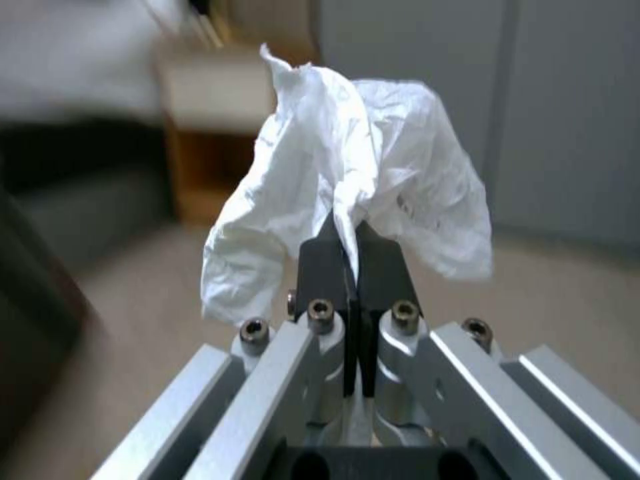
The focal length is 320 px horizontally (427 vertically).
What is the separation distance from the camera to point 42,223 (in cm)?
71.6

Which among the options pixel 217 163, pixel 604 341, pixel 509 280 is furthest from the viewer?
pixel 217 163

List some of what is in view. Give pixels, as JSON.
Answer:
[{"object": "tissue", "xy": [373, 153]}]

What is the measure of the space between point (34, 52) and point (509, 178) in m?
1.12

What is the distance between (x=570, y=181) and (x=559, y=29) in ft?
0.91

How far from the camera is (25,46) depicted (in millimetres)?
638

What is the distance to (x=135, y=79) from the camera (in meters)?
0.84

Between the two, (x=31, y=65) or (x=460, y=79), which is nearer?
(x=31, y=65)

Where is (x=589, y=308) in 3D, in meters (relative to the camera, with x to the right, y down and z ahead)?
(0.540, 0.105, 0.658)

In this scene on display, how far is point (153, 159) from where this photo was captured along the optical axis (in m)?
0.98

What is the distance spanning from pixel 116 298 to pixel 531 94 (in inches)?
40.59

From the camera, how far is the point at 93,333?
1.911ft

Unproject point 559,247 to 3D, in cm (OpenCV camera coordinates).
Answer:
(64.0, 1.5, 87.8)

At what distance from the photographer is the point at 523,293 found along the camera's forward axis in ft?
2.29

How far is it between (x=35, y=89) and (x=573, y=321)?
1.12m

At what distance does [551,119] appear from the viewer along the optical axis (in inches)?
32.10

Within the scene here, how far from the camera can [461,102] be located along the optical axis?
0.89 metres

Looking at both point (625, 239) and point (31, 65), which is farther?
point (625, 239)
